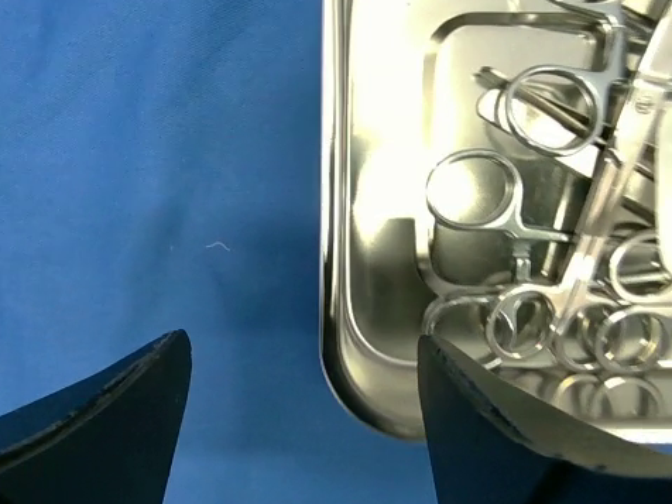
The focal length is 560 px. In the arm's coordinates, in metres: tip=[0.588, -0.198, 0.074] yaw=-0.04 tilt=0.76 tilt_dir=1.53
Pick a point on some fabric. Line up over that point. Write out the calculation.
Fabric: pixel (98, 100)
Going straight down, the gripper lands at: (311, 311)
Gap right in the picture ≈ -0.073 m
Gap up in the picture ≈ 0.072 m
Picture right, in the arm's axes = (cos(yaw), sin(yaw)) = (cos(-0.04), sin(-0.04)) = (0.999, -0.040)
Picture up, in the arm's axes = (-sin(yaw), cos(yaw)) = (0.040, 0.999)
Move = gap right × picture right + gap up × picture up = -0.073 × (0.999, -0.040) + 0.072 × (0.040, 0.999) = (-0.070, 0.075) m
Target = tip + move = (0.588, -0.198) + (-0.070, 0.075) = (0.518, -0.123) m
Length of the move = √((-0.070)² + 0.075²) = 0.103 m
Lined up already (within 0.02 m)? 0.103 ≥ 0.02, so no
